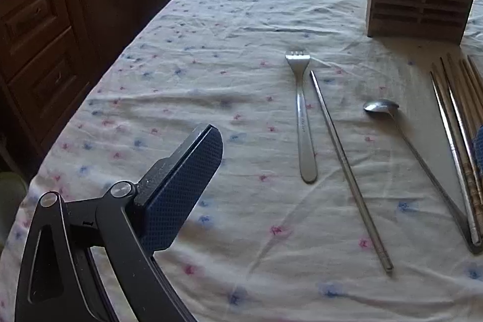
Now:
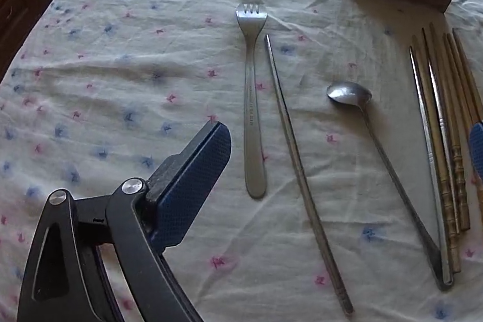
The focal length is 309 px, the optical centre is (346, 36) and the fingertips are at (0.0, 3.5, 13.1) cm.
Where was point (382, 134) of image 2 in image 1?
[410, 134]
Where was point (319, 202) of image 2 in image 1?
[361, 184]
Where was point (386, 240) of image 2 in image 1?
[418, 211]
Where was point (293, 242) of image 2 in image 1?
[340, 213]
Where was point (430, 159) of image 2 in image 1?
[453, 151]
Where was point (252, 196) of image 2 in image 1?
[306, 181]
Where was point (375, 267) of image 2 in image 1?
[411, 233]
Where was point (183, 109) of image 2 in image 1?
[247, 124]
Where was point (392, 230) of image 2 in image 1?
[424, 203]
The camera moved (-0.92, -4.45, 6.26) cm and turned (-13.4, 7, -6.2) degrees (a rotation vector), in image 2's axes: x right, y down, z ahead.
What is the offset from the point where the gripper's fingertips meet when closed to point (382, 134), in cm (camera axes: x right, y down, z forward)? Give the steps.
Same point in image 1: (410, 134)
Lens distortion: small
Corrected for the turn = (410, 134) rotated by (13.4, -7, 6.2) degrees = (363, 62)
Disparity in y = 62 - 134 = -72 px
Pixels from centre = 62 - 36 = 26 px
Depth = (focal length * move down - pixels from centre * move ahead) / disparity = (309 * (-4.45) - 26 * 6.26) / (-72) = (-1375.05 - 162.76) / (-72) = -1537.81 / (-72) = 21.4 cm
Right of the camera ~ 2.5 cm
Down from the camera ~ 7.1 cm
From the fingertips = (right, down, depth) - fingertips = (2.5, 7.1, 21.4) - (0.0, 3.5, 13.1) = (2.5, 3.6, 8.3) cm
If I closed now, would that point be between the fingertips? no
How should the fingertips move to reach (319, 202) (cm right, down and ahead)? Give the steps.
Same point in image 1: (361, 184)
Lens distortion: large, but it has little effect on this depth
Corrected for the turn = (361, 184) rotated by (13.4, -7, 6.2) degrees = (312, 102)
Disparity in y = 102 - 202 = -100 px
Pixels from centre = 102 - 36 = 66 px
Depth = (focal length * move down - pixels from centre * move ahead) / disparity = (309 * (-4.45) - 66 * 6.26) / (-100) = (-1375.05 - 413.16) / (-100) = -1788.21 / (-100) = 17.9 cm
Right of the camera ~ -1.8 cm
Down from the camera ~ 10.8 cm
From the fingertips = (right, down, depth) - fingertips = (-1.8, 10.8, 17.9) - (0.0, 3.5, 13.1) = (-1.8, 7.3, 4.8) cm
If I closed now, would that point be between the fingertips? no
